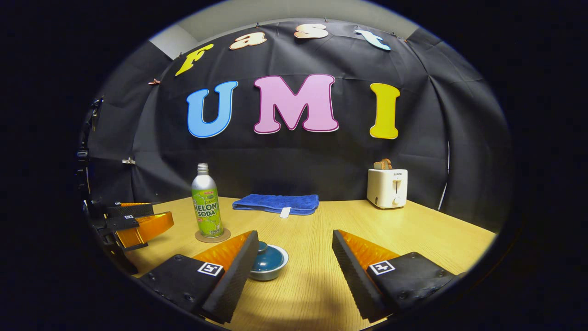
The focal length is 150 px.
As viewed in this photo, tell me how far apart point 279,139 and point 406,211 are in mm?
642

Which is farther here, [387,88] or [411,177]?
[411,177]

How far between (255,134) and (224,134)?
0.539ft

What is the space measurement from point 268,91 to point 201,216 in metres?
0.625

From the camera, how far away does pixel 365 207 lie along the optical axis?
561 mm

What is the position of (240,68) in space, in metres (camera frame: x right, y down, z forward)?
(-0.280, -0.596, 0.559)

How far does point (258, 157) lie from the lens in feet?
2.244

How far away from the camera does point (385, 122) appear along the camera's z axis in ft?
1.873

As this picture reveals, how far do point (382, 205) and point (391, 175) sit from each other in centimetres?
13.8

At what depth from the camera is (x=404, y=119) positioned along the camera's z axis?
21.24 inches

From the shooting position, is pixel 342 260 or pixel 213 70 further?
pixel 213 70

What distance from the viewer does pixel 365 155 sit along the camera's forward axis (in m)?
0.646

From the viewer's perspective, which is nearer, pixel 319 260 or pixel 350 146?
pixel 319 260

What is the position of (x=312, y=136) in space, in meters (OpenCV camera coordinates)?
(0.081, -0.166, 0.643)

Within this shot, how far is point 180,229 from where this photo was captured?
0.297 m

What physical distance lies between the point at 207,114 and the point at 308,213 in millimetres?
725

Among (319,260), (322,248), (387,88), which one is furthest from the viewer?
(387,88)

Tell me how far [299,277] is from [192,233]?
308 millimetres

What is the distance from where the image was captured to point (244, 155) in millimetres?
684

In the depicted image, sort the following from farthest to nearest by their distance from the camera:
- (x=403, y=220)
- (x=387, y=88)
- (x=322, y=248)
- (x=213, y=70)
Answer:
(x=213, y=70) → (x=387, y=88) → (x=403, y=220) → (x=322, y=248)

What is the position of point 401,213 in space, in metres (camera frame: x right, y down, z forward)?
(0.392, 0.183, 0.412)

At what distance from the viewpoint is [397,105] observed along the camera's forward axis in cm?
52.5

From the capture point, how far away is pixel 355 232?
1.109ft
